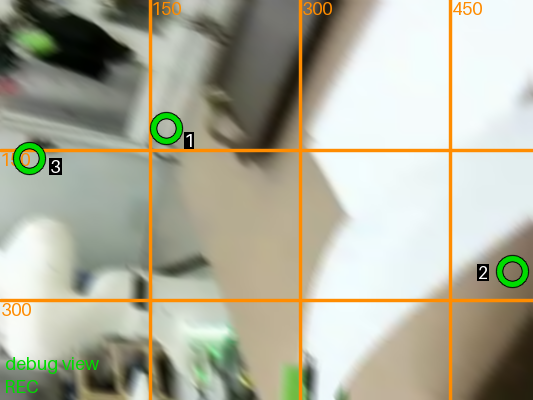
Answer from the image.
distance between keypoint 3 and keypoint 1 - 119 cm
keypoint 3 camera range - 454 cm
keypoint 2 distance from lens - 32 cm
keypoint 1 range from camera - 480 cm
